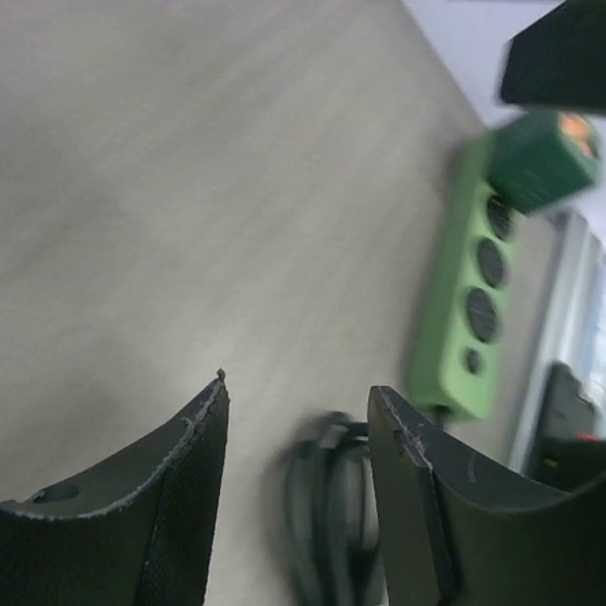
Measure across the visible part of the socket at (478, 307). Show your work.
Actual size ~ 3.5 cm
Opposite edges: (472, 288), (490, 341)
Apparent size = sqrt((490 - 472)**2 + (341 - 288)**2) = 56 px
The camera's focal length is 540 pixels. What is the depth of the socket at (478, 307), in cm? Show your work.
Distance = focal length * actual size / apparent size = 540 * 3.5 / 56 = 33.8 cm
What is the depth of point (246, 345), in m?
0.251
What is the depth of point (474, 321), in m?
0.326
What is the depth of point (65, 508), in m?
0.063
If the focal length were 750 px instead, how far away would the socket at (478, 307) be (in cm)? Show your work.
Distance = focal length * actual size / apparent size = 750 * 3.5 / 56 = 46.9 cm
